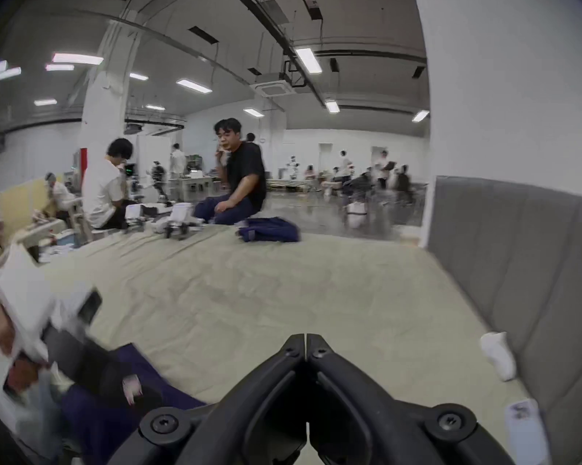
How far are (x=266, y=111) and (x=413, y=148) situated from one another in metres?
6.242

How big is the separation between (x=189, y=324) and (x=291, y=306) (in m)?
0.250

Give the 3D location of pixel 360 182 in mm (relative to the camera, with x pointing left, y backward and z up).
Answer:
(-1037, -2946, 761)

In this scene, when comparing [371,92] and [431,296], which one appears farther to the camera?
[371,92]

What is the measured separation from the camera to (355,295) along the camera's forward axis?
0.537m

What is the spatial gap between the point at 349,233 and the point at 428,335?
2.476 meters

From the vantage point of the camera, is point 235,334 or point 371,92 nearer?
point 235,334

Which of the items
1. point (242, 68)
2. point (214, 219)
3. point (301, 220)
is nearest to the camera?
point (214, 219)

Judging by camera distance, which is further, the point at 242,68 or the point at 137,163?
the point at 242,68

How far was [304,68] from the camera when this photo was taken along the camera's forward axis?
4.360 m

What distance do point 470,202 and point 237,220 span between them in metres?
1.452

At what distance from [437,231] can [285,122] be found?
8.580 m

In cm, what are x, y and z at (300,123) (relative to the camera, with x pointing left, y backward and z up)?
(-33.8, -778.9, 448.5)

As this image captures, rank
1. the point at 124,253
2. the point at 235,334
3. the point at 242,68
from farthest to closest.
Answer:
the point at 242,68
the point at 124,253
the point at 235,334

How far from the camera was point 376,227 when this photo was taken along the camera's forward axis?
3164 mm

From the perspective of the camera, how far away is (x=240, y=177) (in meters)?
1.610

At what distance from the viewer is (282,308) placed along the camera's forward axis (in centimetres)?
48.4

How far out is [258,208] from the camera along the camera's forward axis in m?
1.720

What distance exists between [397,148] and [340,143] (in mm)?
2224

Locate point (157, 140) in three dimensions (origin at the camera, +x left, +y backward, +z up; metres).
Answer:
(3.611, -4.567, 2.508)

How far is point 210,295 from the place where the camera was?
527mm

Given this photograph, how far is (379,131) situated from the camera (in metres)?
7.025

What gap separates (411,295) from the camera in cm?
51.8
